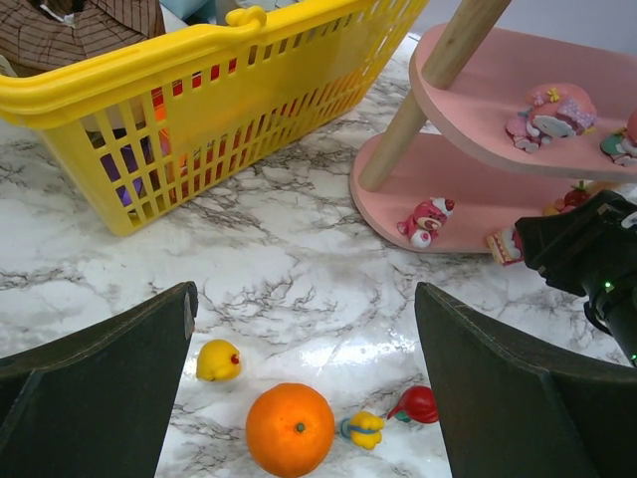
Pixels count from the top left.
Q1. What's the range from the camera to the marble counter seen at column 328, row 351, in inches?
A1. 16.3

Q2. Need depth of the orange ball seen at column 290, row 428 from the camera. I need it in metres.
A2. 0.308

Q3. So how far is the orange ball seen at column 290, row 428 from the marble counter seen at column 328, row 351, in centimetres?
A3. 11.5

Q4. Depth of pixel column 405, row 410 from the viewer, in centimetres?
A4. 37.5

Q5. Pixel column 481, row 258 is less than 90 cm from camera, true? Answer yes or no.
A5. yes

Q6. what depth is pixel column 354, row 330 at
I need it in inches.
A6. 17.0

